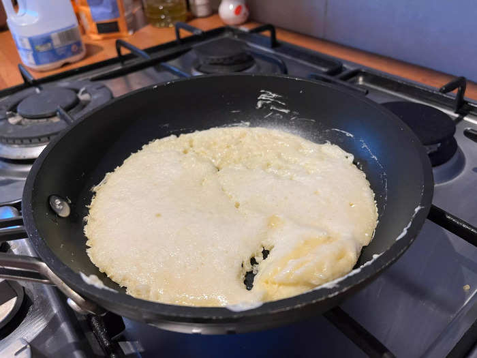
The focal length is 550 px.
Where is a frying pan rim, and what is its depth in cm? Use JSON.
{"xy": [223, 312], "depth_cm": 30.6}
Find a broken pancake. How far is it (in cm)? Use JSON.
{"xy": [229, 217], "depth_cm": 44.1}
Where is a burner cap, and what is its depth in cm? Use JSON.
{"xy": [428, 128], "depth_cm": 47.7}
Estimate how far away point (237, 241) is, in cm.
41.8
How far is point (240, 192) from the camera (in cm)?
46.4
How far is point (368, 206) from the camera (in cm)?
43.5
